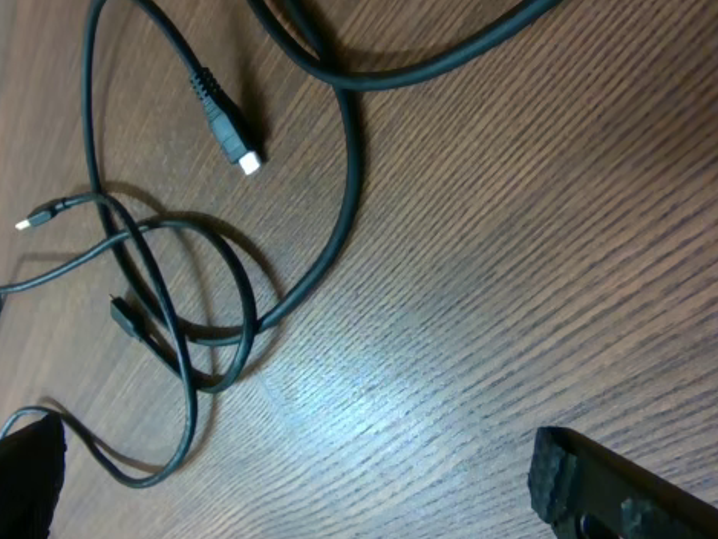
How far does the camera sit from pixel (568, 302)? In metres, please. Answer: 0.145
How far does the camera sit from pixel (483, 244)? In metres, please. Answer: 0.156
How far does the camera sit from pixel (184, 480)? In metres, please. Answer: 0.267
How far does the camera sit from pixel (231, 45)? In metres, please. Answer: 0.204
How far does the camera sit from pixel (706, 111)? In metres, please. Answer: 0.123
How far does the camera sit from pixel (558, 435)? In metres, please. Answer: 0.096
